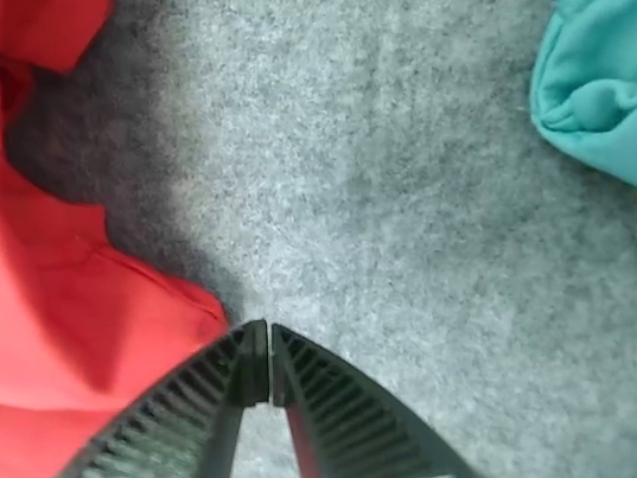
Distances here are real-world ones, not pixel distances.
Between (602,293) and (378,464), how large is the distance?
115 mm

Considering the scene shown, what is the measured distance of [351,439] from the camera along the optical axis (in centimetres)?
9.2

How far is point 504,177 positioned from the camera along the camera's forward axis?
0.166 meters

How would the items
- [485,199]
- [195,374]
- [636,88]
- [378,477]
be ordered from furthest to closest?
[485,199] > [636,88] > [195,374] > [378,477]

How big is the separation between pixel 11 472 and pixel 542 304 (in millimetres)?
188

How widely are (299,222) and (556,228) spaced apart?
79mm

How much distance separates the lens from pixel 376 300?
0.177 m

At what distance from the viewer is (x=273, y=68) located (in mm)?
170

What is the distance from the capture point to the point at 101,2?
0.523 feet

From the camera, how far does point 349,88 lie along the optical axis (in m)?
0.168

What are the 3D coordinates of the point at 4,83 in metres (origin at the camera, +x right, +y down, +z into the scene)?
(-0.101, -0.050, 0.169)

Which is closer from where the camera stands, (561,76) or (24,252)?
(24,252)

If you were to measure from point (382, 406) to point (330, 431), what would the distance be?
1.2cm

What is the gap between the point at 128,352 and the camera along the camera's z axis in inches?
5.97

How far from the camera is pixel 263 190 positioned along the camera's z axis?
17.6 centimetres

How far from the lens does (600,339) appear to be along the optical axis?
6.70 inches

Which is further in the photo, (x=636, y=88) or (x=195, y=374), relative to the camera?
(x=636, y=88)

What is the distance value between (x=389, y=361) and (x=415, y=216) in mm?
49

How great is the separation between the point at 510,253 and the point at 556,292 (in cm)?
1.9

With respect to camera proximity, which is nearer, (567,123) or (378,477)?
(378,477)

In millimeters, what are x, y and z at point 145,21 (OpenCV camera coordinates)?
(-56, -70, 173)

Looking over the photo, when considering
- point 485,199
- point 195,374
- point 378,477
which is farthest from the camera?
point 485,199

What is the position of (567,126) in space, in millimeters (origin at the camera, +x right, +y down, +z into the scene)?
(67, -30, 149)
